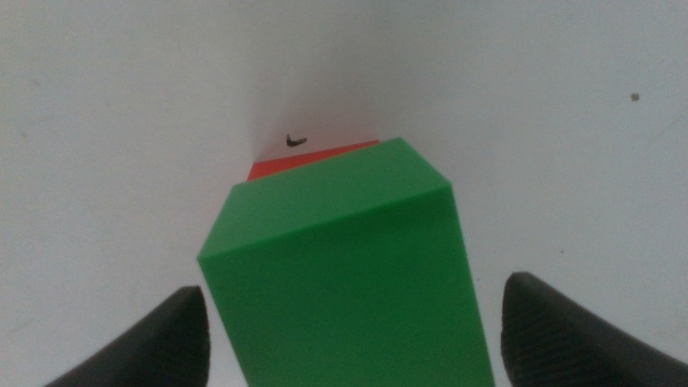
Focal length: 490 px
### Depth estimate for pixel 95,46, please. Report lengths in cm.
17.1 centimetres

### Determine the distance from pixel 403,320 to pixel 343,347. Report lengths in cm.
1.6 centimetres

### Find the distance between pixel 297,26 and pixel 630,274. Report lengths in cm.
17.3 centimetres

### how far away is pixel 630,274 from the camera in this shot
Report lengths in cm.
21.0 centimetres

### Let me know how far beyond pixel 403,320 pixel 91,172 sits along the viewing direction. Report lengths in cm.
6.4 centimetres

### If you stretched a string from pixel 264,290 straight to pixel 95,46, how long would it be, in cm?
11.6 centimetres

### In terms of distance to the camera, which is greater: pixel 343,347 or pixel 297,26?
pixel 297,26

